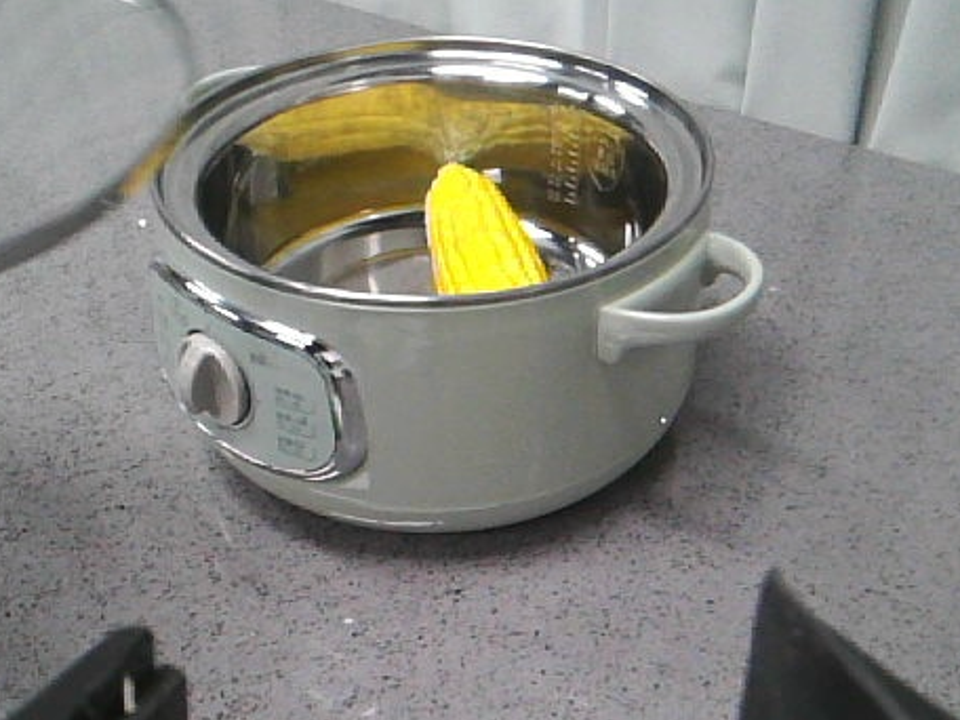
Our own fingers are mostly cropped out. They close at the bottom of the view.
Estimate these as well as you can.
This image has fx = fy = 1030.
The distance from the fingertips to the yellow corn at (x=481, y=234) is 14.3 inches.
